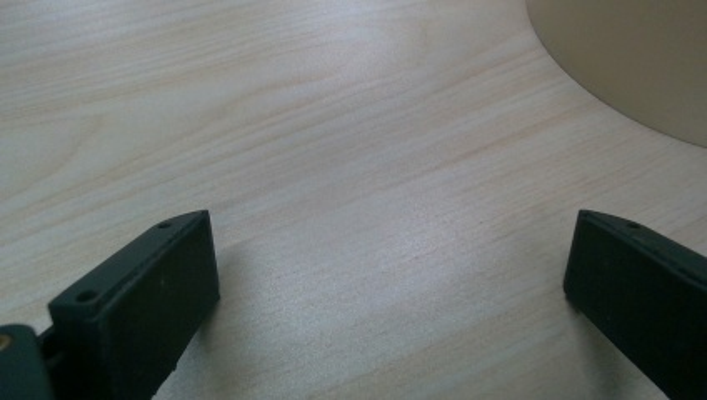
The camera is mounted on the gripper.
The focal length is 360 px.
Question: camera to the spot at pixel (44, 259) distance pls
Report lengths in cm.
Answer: 13.1

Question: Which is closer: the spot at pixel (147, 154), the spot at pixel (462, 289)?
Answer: spot at pixel (462, 289)

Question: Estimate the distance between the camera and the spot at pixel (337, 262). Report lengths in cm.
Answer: 13.0

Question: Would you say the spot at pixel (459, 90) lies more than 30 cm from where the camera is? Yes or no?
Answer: no

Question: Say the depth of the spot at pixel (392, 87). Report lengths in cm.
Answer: 16.6

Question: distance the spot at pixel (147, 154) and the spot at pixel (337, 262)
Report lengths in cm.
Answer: 9.2

